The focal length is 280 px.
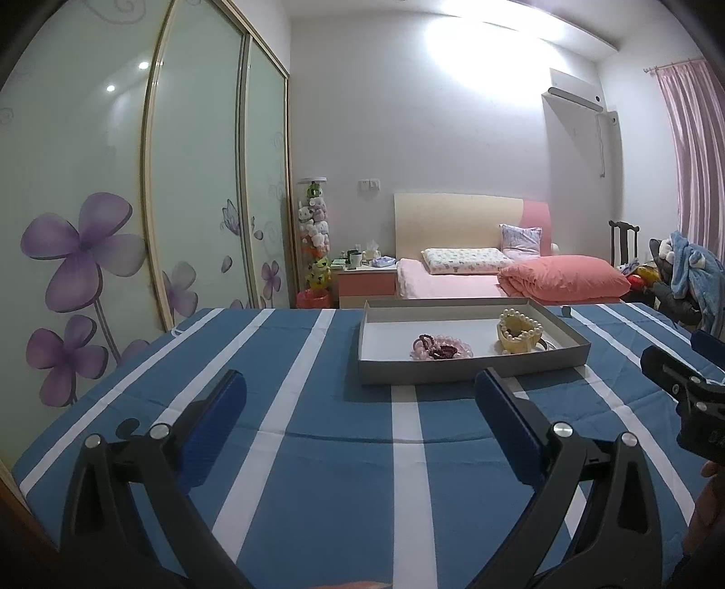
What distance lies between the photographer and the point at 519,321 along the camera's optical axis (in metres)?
0.38

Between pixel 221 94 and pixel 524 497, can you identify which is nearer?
pixel 524 497

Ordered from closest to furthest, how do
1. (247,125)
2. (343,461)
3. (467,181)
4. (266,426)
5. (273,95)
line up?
(343,461), (266,426), (247,125), (273,95), (467,181)

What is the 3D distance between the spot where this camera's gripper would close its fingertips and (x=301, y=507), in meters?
0.13

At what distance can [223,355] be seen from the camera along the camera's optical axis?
1.250 ft

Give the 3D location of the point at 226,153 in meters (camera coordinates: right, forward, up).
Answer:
(-0.725, 1.222, 0.762)

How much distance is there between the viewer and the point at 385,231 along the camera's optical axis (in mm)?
2291

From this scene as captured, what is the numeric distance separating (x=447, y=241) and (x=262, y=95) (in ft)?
6.07

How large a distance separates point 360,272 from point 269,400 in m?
1.80

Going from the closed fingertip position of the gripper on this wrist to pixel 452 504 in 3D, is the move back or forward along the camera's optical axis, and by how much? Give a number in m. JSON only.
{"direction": "forward", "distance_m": 0.025}

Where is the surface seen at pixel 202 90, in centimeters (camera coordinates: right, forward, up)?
(-74.8, 87.8, 96.3)

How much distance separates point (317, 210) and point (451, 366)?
6.490 ft

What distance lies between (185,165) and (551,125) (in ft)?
9.72

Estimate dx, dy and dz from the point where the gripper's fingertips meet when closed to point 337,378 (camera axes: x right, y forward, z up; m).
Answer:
(-0.030, 0.198, -0.066)

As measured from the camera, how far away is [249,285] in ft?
5.18

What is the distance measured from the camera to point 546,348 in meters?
0.34

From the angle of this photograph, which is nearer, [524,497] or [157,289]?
[524,497]

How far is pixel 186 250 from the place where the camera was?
3.211ft

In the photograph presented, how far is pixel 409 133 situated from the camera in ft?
6.66

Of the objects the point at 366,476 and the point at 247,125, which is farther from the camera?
the point at 247,125

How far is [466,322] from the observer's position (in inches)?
18.27

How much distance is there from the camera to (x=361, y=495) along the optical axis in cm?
17.3

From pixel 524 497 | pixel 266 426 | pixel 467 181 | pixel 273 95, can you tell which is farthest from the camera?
pixel 467 181

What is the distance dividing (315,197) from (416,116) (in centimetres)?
111.4

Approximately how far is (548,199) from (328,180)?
6.668ft

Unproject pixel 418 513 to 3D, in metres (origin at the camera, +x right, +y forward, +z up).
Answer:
(0.041, 0.153, -0.157)

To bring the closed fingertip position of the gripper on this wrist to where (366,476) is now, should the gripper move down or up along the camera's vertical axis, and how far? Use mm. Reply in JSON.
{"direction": "down", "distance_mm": 111}
